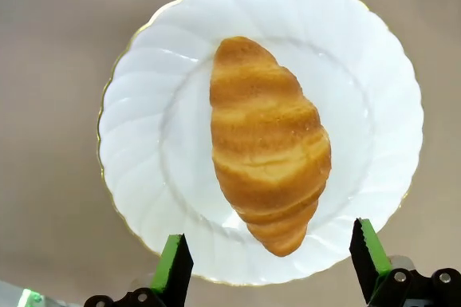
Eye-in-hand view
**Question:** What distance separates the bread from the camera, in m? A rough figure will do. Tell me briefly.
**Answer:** 0.14 m from the camera.

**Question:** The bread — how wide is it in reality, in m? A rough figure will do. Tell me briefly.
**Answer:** Just about 0.07 m.

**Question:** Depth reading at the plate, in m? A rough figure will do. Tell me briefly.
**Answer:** Approximately 0.17 m.

